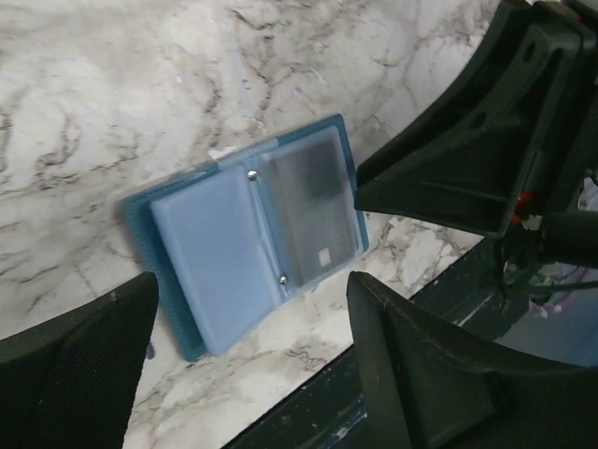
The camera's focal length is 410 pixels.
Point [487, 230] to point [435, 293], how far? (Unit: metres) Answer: 0.171 metres
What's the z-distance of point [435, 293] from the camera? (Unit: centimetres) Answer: 38.1 centimetres
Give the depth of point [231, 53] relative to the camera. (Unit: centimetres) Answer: 22.6 centimetres
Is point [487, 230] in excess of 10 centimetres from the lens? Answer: yes
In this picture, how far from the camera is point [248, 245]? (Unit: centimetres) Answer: 23.5 centimetres
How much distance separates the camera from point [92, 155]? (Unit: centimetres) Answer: 18.9 centimetres
